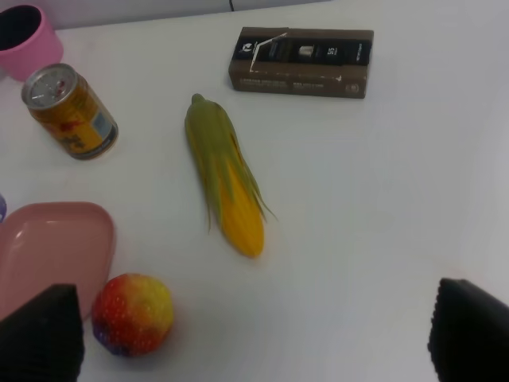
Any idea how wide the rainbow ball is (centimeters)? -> 6.1
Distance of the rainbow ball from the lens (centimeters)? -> 36.0
